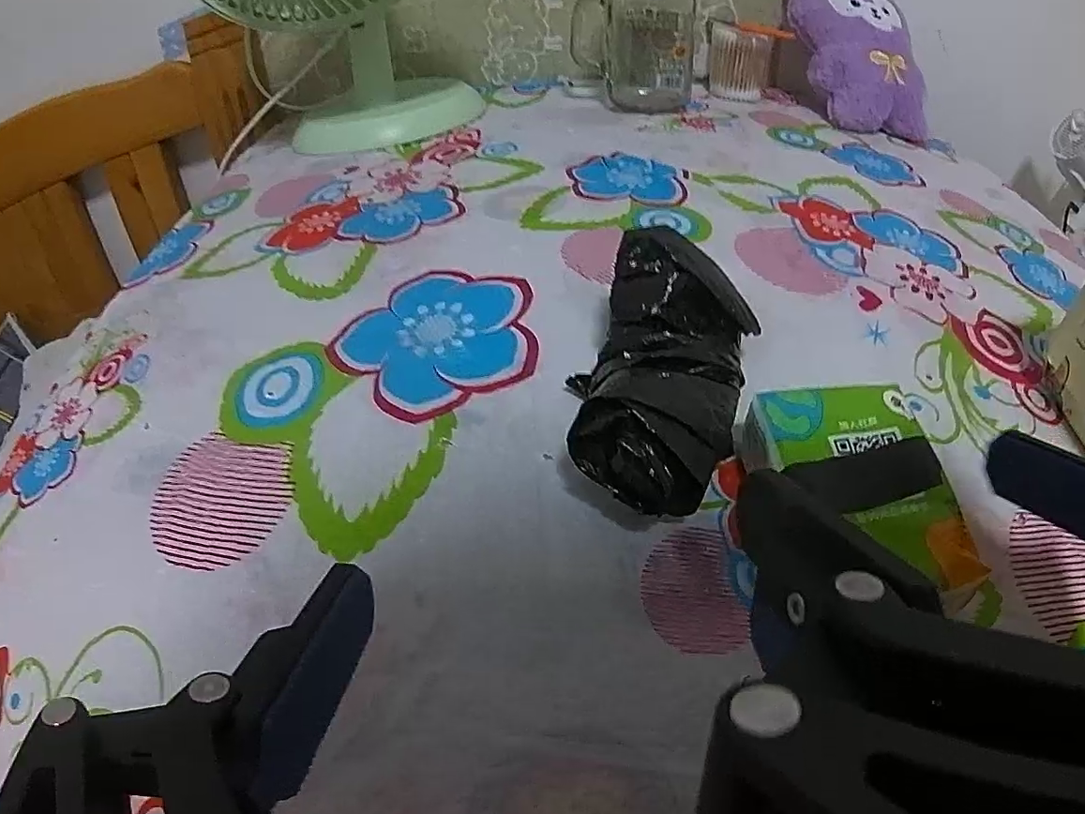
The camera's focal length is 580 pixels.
Can I get the width of the black bag roll? Give it in inches.
Looks like 1.9in.
What's the distance from my viewpoint to the black bag roll? Give it in inches.
5.9in from the camera.
